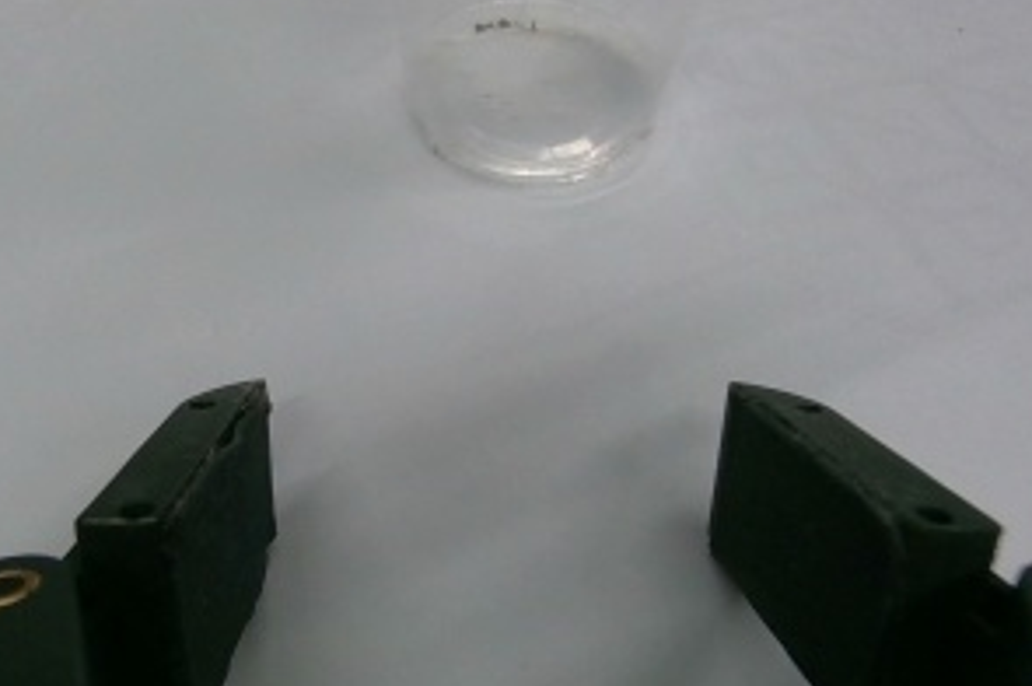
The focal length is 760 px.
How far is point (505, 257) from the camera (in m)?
0.137
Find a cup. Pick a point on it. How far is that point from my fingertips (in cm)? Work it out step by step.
Where the fingertips would meet: pixel (484, 443), depth ~ 11.4 cm
Cup: pixel (536, 92), depth ~ 15.6 cm
Ahead = object depth - fingertip depth = 15.6 - 11.4 = 4.2 cm
Right of the fingertips ~ 1.4 cm
Down from the fingertips ~ -6.9 cm
Distance = sqrt(ahead**2 + right**2 + down**2) = sqrt(4.2**2 + 1.4**2 + (-6.9)**2) = 8.2 cm
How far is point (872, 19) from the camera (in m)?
0.165
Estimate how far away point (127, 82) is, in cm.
16.1
